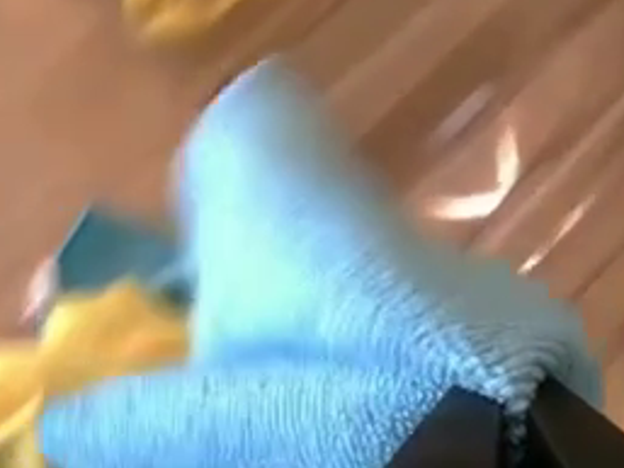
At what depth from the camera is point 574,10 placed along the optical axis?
17.55 inches

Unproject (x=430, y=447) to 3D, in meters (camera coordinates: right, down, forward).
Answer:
(0.012, 0.022, 0.077)

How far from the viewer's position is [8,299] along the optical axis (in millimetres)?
401

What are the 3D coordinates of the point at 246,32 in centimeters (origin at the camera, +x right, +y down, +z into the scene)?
(-3.3, -10.6, 43.1)

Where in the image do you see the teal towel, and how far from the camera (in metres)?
(494, 372), 0.094 metres

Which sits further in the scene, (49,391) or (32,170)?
(32,170)

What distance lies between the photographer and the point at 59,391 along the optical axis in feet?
1.12

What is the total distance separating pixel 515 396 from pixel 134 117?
357mm

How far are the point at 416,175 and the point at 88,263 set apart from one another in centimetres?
17.0

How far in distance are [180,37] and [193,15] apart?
3.1 centimetres

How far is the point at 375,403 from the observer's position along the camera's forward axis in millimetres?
107

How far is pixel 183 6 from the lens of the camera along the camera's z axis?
399 mm

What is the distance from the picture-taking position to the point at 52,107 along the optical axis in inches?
16.47

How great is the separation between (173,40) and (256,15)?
4.5 centimetres

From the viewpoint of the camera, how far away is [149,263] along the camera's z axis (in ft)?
1.32

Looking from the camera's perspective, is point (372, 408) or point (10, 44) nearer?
point (372, 408)

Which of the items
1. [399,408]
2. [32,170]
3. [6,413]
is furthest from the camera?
[32,170]

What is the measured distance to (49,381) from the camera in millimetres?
345
